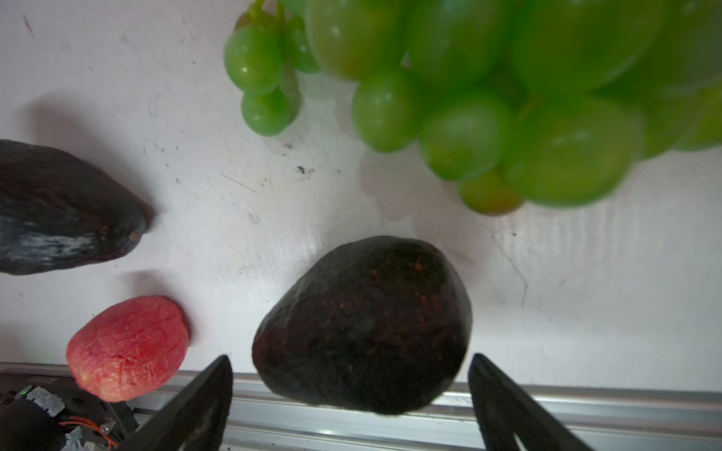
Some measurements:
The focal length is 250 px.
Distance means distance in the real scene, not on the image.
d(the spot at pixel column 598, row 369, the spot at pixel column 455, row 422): 7cm
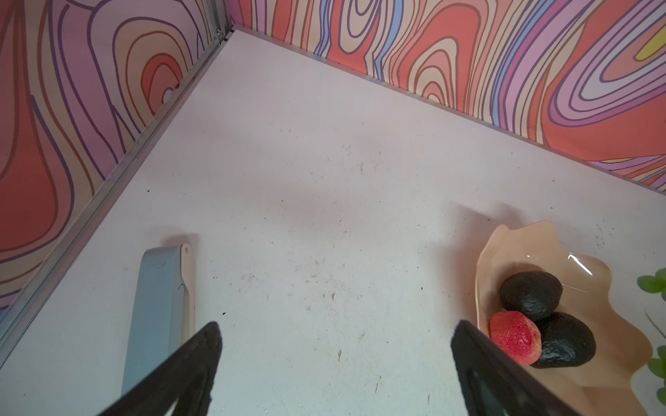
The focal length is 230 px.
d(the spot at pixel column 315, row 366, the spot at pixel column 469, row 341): 25cm
